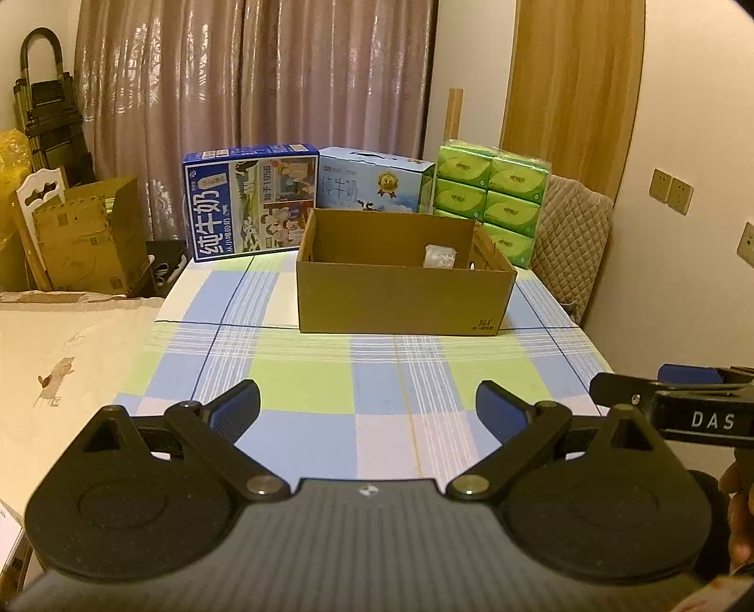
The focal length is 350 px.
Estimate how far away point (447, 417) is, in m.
0.428
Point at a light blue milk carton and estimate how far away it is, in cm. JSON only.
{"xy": [354, 179], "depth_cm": 74.2}
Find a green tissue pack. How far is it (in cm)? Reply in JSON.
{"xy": [512, 213], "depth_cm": 73.8}
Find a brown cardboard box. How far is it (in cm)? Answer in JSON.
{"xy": [362, 279], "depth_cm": 49.7}
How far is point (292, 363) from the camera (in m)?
0.493
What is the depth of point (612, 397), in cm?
15.9
